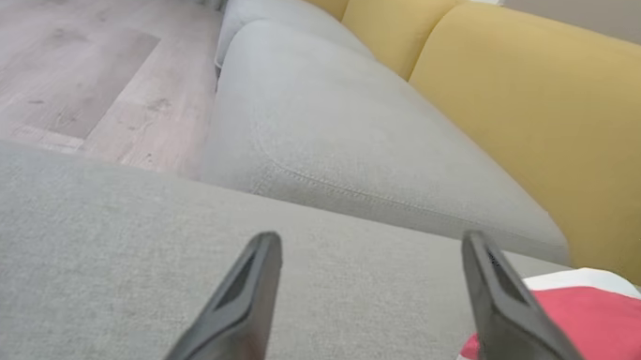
pixel (441, 18)-pixel (640, 200) closer to camera = Pixel (640, 200).
estimated depth of pixel (609, 55) = 33.2 inches.
camera-to-pixel (435, 284) distance = 13.2 inches.
pixel (403, 216) camera distance = 23.6 inches.
pixel (414, 286) z distance from camera = 12.7 inches.
line length pixel (403, 216) to pixel (609, 55) = 23.1 inches.
